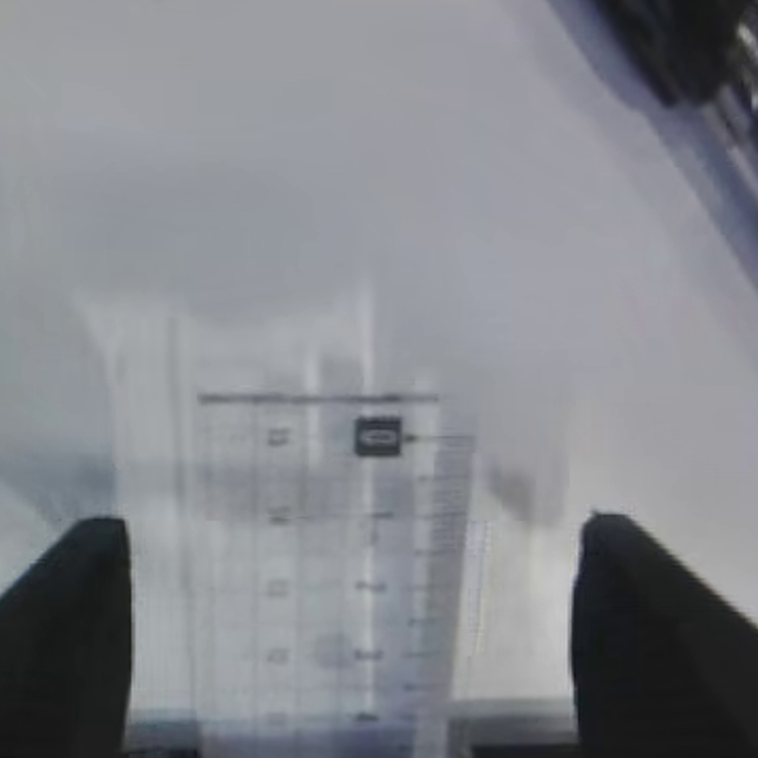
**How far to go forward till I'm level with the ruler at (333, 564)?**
1.4 centimeters.

